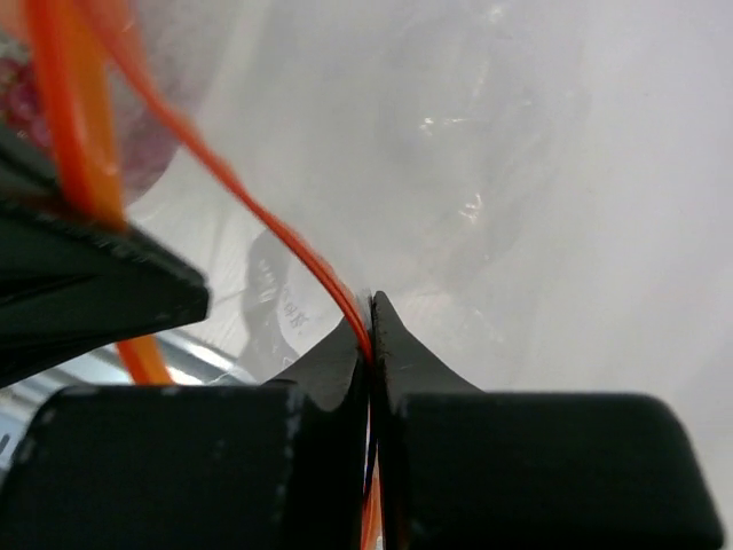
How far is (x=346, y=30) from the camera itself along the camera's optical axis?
0.965 ft

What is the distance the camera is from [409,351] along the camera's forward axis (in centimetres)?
10.2

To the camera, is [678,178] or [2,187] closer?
[2,187]

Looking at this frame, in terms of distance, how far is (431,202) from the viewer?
32.2 cm

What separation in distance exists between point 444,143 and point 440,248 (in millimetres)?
74

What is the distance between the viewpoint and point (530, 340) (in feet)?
1.156

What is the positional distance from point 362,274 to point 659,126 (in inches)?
9.89

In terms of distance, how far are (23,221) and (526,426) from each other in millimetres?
101

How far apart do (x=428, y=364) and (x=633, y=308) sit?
333 mm

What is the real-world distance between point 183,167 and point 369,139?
0.125 m

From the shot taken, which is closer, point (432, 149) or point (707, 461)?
point (432, 149)

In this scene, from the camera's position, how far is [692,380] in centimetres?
38.0

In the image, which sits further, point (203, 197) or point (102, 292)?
point (203, 197)

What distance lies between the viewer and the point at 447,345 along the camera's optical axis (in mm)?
344

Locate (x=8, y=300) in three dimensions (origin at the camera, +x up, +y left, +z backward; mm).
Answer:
(-5, 80, -98)

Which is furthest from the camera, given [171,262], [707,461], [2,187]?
[707,461]

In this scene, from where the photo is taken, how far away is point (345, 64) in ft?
0.978

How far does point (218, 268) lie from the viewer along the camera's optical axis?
30.2cm

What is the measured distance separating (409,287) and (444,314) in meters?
0.036

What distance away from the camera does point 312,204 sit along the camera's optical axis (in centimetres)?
31.1

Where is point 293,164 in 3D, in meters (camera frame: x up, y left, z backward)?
(0.077, 0.053, -0.305)

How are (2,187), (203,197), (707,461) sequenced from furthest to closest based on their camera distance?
(707,461) > (203,197) > (2,187)

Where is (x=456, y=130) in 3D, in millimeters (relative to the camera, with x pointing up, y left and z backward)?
(105, -60, -316)
